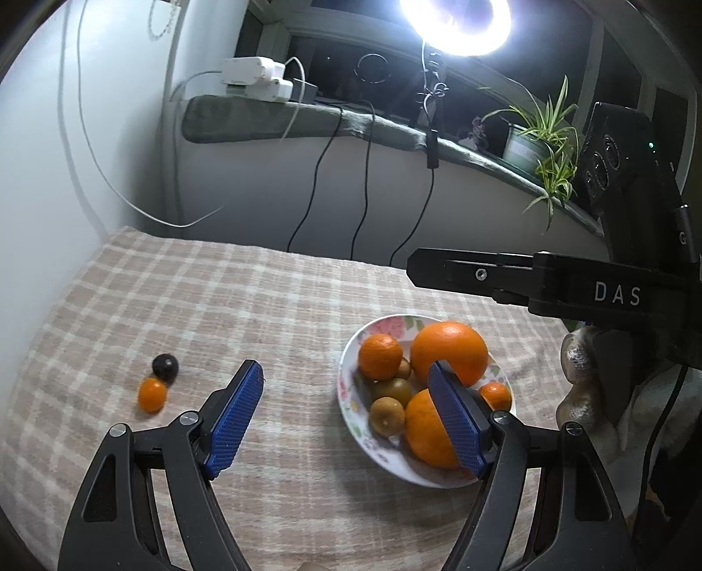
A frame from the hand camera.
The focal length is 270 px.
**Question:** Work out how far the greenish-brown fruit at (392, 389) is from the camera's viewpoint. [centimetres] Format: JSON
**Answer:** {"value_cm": 21}

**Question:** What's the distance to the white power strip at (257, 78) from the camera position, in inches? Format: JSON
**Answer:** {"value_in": 12}

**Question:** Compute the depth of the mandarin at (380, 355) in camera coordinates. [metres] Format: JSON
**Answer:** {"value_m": 0.21}

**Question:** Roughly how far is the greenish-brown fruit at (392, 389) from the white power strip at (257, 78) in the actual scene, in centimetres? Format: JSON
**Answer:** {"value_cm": 45}

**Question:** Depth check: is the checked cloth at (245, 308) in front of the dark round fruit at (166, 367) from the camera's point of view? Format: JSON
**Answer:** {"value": false}

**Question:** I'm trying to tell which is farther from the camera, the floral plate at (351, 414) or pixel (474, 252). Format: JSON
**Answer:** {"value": "floral plate at (351, 414)"}

